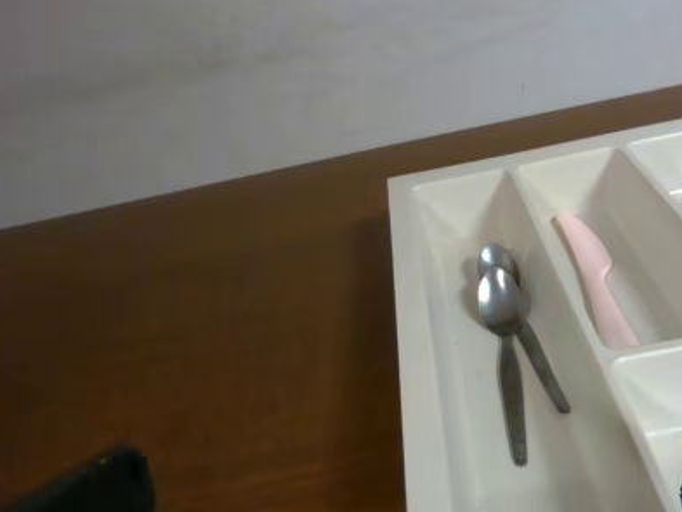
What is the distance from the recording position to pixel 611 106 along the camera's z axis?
0.558 metres

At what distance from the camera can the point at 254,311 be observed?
0.431m

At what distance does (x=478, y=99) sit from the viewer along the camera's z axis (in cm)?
58.6

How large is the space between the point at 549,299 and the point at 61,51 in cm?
52.4

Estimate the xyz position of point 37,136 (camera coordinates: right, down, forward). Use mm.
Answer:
(-311, -124, 636)

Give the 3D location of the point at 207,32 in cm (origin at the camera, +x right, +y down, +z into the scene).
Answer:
(-12.6, -21.5, 56.8)

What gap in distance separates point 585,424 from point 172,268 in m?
0.378

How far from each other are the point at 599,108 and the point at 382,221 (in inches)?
10.79

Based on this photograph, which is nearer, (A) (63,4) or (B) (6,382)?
(B) (6,382)

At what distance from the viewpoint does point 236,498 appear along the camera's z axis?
11.77 inches

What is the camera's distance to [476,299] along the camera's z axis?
1.213ft

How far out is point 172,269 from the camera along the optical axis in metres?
0.516

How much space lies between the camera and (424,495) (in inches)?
8.24

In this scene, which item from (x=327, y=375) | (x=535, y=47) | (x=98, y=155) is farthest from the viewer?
(x=98, y=155)

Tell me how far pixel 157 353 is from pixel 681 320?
1.141 feet

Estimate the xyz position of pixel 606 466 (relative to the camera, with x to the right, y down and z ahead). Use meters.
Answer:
(0.118, 0.094, 0.234)

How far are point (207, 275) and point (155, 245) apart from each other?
9.8 centimetres

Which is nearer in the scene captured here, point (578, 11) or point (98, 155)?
point (578, 11)

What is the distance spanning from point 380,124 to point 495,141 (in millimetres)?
125

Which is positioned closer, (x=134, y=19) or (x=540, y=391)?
(x=540, y=391)

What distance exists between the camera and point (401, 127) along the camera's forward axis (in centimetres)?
60.7

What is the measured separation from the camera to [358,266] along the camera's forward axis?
0.444 metres

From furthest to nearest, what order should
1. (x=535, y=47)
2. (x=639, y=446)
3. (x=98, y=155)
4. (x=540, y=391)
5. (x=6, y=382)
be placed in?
(x=98, y=155), (x=535, y=47), (x=6, y=382), (x=540, y=391), (x=639, y=446)
